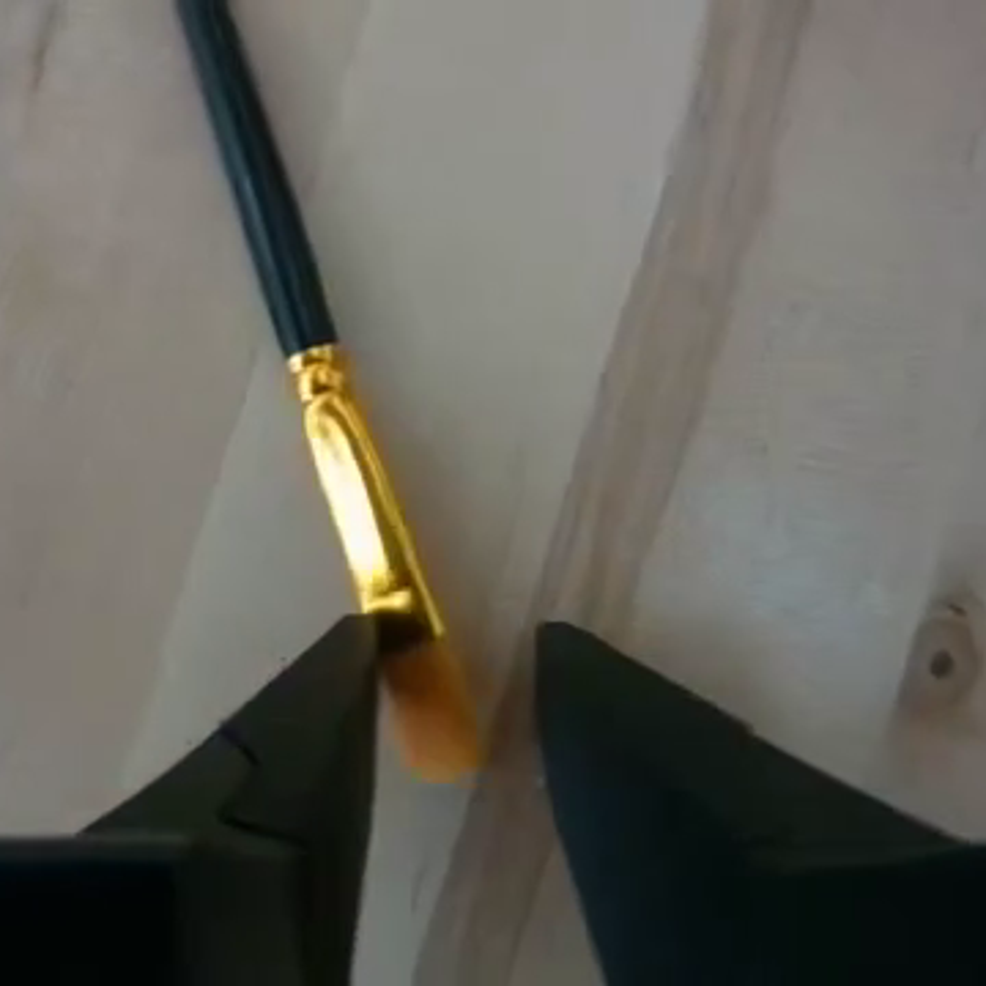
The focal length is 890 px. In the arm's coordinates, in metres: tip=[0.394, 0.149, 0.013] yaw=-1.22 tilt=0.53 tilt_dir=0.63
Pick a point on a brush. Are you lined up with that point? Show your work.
Brush: pixel (425, 672)
Spot straight below the gripper: (456, 656)
Error right in the image ≈ -0.004 m
Error up in the image ≈ -0.002 m
Image right, in the arm's axes = (cos(yaw), sin(yaw)) = (cos(-1.22), sin(-1.22)) = (0.344, -0.939)
Image up, in the arm's axes = (-sin(yaw), cos(yaw)) = (0.939, 0.344)
Move = error right · image right + error up · image up = -0.004 · (0.344, -0.939) + (-0.002) · (0.939, 0.344) = (-0.003, 0.003) m
Goal = tip + move = (0.394, 0.149) + (-0.003, 0.003) = (0.391, 0.152) m
Length of the move = √((-0.003)² + 0.003²) = 0.004 m
Lined up (within 0.02 m)? 0.004 < 0.02, so yes
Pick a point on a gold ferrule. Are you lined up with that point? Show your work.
Gold ferrule: pixel (395, 592)
Spot straight below the gripper: (456, 656)
Error right in the image ≈ -0.007 m
Error up in the image ≈ 0.008 m
Image right, in the arm's axes = (cos(yaw), sin(yaw)) = (cos(-1.22), sin(-1.22)) = (0.344, -0.939)
Image up, in the arm's axes = (-sin(yaw), cos(yaw)) = (0.939, 0.344)
Move = error right · image right + error up · image up = -0.007 · (0.344, -0.939) + 0.008 · (0.939, 0.344) = (0.005, 0.009) m
Goal = tip + move = (0.394, 0.149) + (0.005, 0.009) = (0.399, 0.158) m
Length of the move = √(0.005² + 0.009²) = 0.010 m
Lined up (within 0.02 m)? 0.010 < 0.02, so yes
